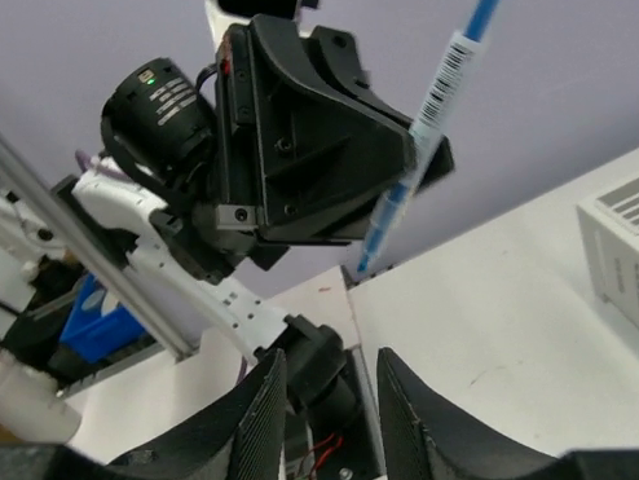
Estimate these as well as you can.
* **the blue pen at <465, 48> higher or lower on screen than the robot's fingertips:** higher
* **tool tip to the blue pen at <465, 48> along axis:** 50 millimeters
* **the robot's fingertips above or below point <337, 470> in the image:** above
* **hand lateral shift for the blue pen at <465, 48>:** right 35 millimeters
